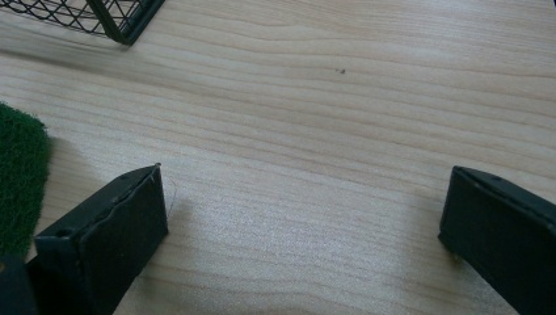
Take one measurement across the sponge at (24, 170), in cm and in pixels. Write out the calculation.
Physical size ~ 4.8 cm
Endpoints: (24, 114), (24, 256)
Apparent size = 256 - 114 = 142 px
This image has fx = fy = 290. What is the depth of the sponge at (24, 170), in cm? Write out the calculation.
Depth = focal length * physical size / apparent size = 290 * 4.8 / 142 = 9.8 cm
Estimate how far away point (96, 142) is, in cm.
11.2
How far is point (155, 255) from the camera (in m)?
0.093
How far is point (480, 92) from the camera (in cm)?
12.2
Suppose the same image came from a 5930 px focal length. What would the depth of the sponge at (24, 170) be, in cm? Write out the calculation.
Depth = focal length * physical size / apparent size = 5930 * 4.8 / 142 = 200.5 cm
